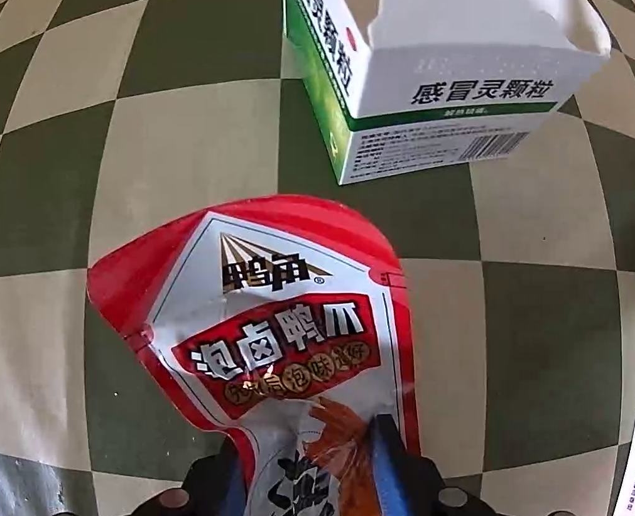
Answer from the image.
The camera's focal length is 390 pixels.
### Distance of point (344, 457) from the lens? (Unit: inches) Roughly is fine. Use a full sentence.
From where the picture was taken, point (344, 457) is about 4 in away.

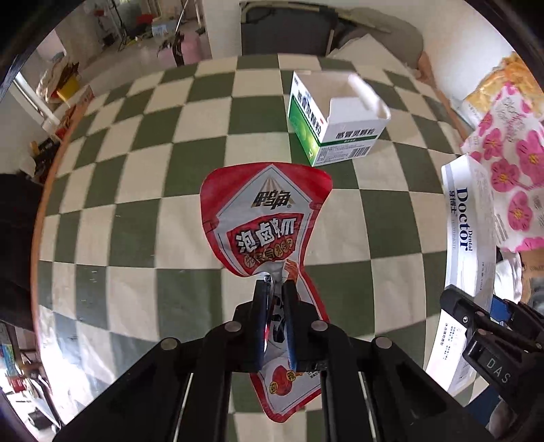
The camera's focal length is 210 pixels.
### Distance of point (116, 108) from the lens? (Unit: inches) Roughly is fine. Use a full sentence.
From where the picture was taken, point (116, 108) is about 12 in away.

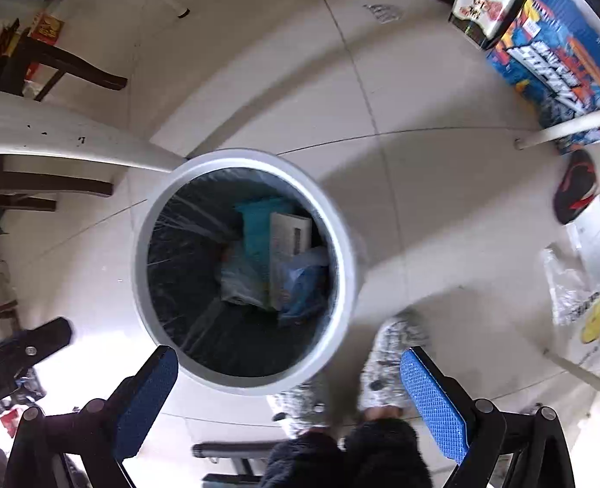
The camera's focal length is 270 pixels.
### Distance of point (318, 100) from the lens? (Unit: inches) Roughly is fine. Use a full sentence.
From where the picture was taken, point (318, 100) is about 19 in away.

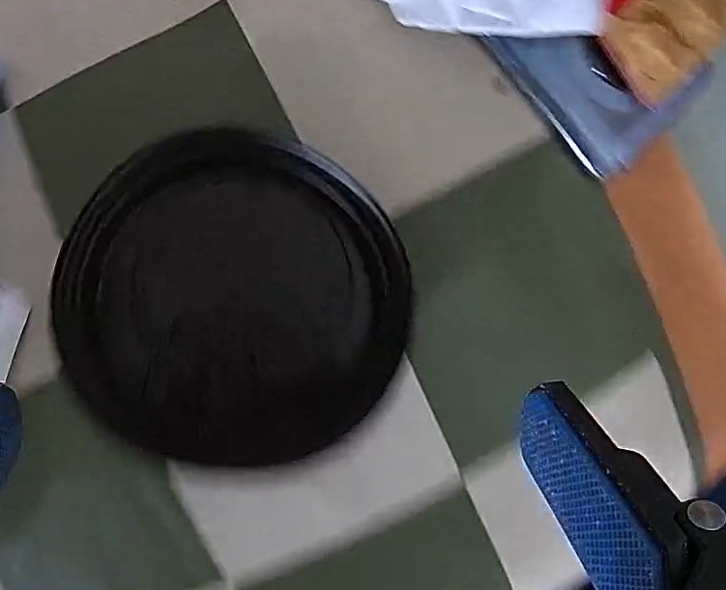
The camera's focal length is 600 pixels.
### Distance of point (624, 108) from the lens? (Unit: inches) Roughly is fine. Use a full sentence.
From where the picture was taken, point (624, 108) is about 7 in away.

